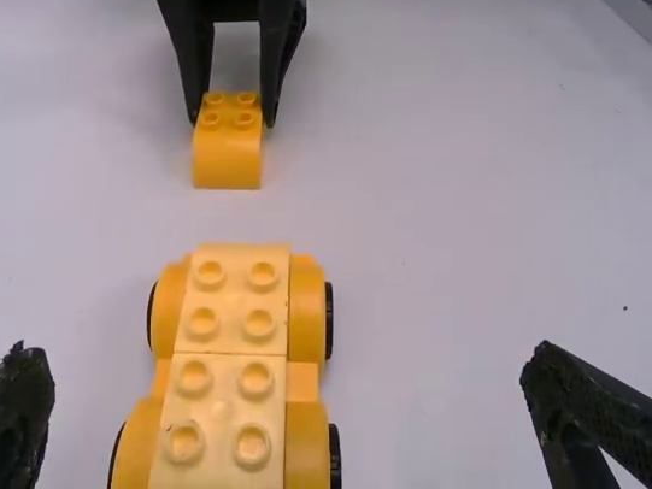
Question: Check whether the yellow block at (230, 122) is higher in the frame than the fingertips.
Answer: Yes.

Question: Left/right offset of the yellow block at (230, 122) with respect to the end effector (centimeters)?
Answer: Roughly 2.2 cm left.

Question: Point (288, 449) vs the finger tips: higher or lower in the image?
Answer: In the image, point (288, 449) appears lower than the finger tips.

